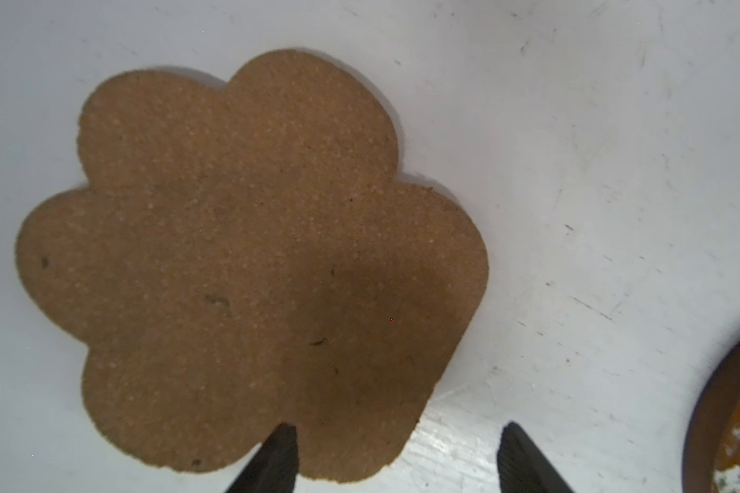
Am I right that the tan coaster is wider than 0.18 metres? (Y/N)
N

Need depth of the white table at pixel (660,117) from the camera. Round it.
0.12 metres

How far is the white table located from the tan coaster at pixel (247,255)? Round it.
0.14 metres

